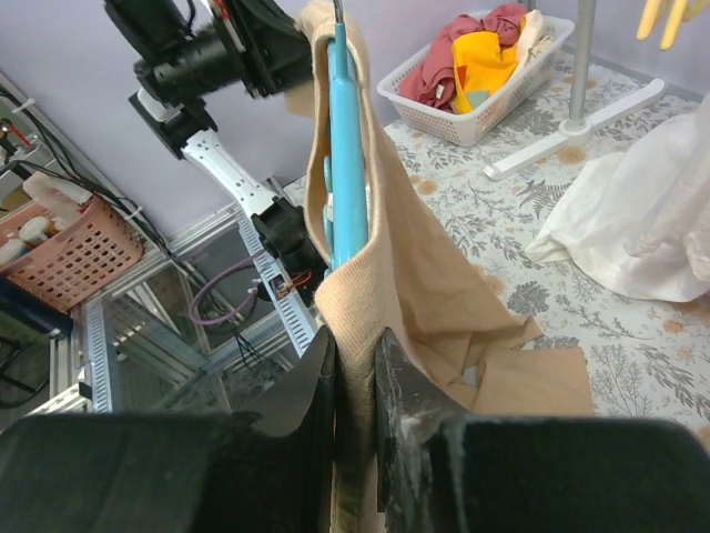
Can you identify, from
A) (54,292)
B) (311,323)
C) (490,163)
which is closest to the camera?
(311,323)

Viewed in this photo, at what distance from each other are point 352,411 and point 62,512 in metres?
0.100

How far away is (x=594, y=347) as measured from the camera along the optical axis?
577 millimetres

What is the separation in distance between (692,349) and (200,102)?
2.617ft

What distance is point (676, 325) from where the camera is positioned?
56.0 cm

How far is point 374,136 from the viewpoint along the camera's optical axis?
0.181m

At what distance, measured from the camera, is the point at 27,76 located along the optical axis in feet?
2.290

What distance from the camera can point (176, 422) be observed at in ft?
0.111

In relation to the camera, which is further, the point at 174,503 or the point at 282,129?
the point at 282,129

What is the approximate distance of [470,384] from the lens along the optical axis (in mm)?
591

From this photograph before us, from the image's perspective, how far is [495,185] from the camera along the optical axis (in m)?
0.801

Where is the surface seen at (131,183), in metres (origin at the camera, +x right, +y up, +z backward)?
(-0.466, 0.179, -0.882)

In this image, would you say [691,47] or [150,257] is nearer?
[691,47]

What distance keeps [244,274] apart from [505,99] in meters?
0.625

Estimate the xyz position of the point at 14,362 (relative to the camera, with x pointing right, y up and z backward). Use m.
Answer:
(-1.600, -0.423, -1.995)

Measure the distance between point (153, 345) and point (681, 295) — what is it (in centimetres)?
111.2

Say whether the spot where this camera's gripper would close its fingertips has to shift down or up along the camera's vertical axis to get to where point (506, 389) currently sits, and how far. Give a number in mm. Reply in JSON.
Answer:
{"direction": "down", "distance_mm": 135}

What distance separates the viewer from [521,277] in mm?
671

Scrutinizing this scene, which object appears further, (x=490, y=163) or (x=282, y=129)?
(x=282, y=129)

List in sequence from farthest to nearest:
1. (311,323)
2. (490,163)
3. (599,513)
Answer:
(490,163)
(311,323)
(599,513)

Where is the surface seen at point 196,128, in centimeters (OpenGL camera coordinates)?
(-27.6, 24.3, -73.5)

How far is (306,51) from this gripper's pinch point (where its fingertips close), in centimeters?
36.8

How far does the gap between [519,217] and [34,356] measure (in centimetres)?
224.7

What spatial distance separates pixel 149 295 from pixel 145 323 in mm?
69

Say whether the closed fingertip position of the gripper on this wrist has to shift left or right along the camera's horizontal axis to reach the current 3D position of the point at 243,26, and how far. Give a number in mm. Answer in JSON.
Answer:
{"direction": "left", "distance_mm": 109}

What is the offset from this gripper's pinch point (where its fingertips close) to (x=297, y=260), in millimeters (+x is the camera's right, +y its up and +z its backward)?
(-108, 38, -627)

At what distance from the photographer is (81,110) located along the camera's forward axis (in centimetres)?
75.9
